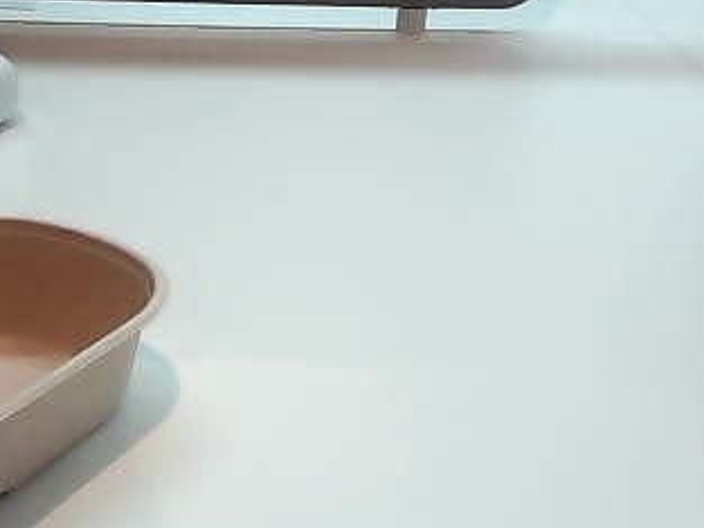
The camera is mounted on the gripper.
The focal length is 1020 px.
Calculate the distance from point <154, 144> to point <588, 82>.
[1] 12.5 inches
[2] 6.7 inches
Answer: 1
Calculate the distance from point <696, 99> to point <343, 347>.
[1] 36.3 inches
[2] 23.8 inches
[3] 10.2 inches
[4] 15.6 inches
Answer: 4
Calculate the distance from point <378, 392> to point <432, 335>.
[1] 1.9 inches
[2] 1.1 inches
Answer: 1
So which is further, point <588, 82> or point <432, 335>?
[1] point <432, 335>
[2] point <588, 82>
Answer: 2
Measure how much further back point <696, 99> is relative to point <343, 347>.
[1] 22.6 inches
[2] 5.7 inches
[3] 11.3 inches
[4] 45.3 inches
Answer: 3
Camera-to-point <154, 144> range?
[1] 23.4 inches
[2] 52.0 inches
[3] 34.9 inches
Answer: 1
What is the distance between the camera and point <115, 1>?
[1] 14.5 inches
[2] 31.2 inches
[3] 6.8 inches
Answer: 2
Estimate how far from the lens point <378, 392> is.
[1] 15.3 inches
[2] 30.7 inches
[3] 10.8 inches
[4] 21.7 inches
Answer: 1
